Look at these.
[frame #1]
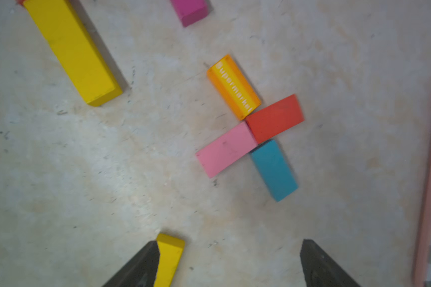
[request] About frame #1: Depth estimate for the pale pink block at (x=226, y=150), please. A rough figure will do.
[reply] 0.17 metres
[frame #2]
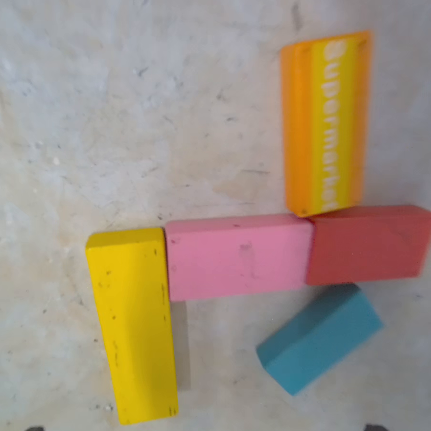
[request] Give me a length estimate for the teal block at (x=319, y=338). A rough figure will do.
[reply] 0.06 metres
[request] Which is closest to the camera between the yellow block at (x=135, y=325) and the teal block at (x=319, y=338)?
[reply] The yellow block
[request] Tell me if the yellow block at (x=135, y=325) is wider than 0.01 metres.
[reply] Yes
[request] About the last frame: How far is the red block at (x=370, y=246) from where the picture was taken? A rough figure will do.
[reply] 0.14 metres
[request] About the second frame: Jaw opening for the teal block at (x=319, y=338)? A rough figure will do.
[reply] 0.03 metres
